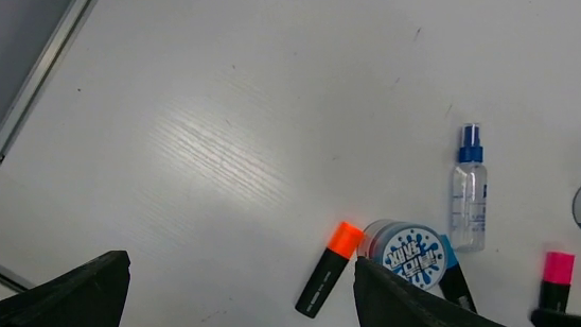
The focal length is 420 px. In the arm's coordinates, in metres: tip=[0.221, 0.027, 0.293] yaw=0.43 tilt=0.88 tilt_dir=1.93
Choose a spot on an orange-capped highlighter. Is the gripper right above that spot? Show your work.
Orange-capped highlighter: at (346, 240)
Where the gripper would land: (227, 230)
Error right in the picture ≈ 0.122 m
Error up in the picture ≈ -0.008 m
Picture right, in the arm's axes = (cos(yaw), sin(yaw)) = (cos(0.43), sin(0.43)) = (0.909, 0.417)
Picture up, in the arm's axes = (-sin(yaw), cos(yaw)) = (-0.417, 0.909)
Move = error right · picture right + error up · picture up = 0.122 · (0.909, 0.417) + (-0.008) · (-0.417, 0.909) = (0.114, 0.044) m
New position = tip + move = (0.221, 0.027) + (0.114, 0.044) = (0.335, 0.071) m
Distance to move = √(0.114² + 0.044²) = 0.122 m
Lined up (within 0.02 m)? 0.122 ≥ 0.02, so no
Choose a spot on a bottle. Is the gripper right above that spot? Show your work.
Bottle: at (465, 229)
Where the gripper would land: (227, 230)
Error right in the picture ≈ 0.242 m
Error up in the picture ≈ 0.003 m
Picture right, in the arm's axes = (cos(yaw), sin(yaw)) = (cos(0.43), sin(0.43)) = (0.909, 0.417)
Picture up, in the arm's axes = (-sin(yaw), cos(yaw)) = (-0.417, 0.909)
Move = error right · picture right + error up · picture up = 0.242 · (0.909, 0.417) + 0.003 · (-0.417, 0.909) = (0.219, 0.104) m
New position = tip + move = (0.221, 0.027) + (0.219, 0.104) = (0.440, 0.131) m
Distance to move = √(0.219² + 0.104²) = 0.242 m
Lined up (within 0.02 m)? 0.242 ≥ 0.02, so no
